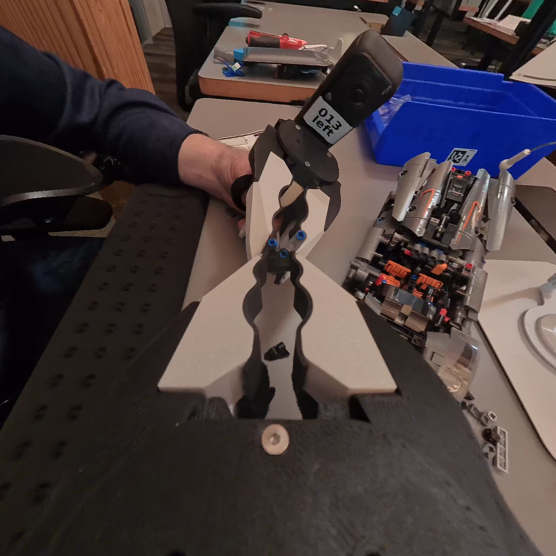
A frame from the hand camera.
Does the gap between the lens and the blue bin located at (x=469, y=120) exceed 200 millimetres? yes
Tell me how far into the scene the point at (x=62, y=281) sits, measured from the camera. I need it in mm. 338 millimetres, roughly.
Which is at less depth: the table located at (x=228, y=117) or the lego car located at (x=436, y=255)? Closer: the lego car
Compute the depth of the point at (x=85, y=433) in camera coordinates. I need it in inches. 6.4 inches.
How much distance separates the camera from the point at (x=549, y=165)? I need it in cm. Looks like 48.2 centimetres.
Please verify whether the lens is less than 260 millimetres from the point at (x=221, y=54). no
